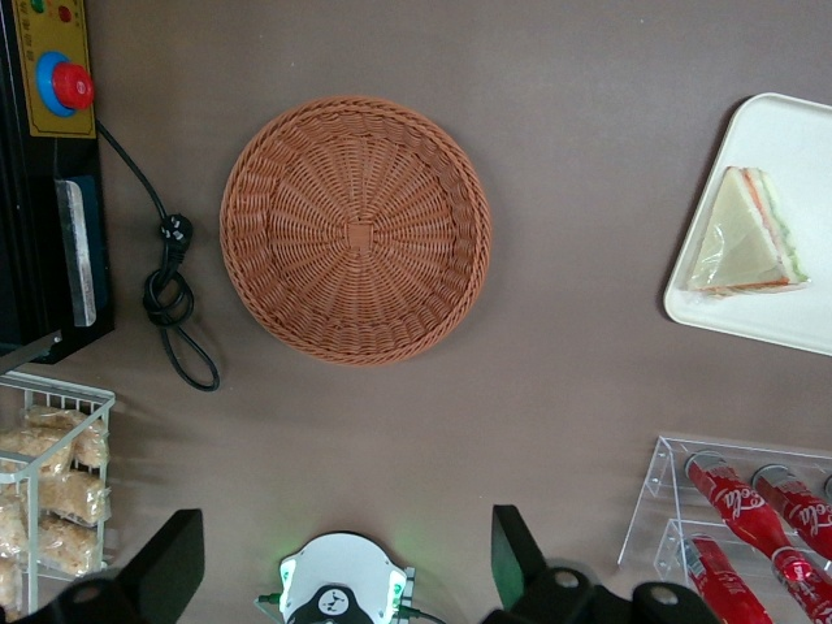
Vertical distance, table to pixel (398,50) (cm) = 0.0
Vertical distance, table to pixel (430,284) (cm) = 1.7
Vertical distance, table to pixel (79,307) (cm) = 9.0
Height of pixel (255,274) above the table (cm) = 3.6
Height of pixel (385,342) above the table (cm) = 4.1
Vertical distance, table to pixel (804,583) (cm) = 19.0
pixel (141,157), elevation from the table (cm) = 0.0
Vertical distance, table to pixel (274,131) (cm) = 4.4
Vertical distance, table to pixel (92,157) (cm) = 2.2
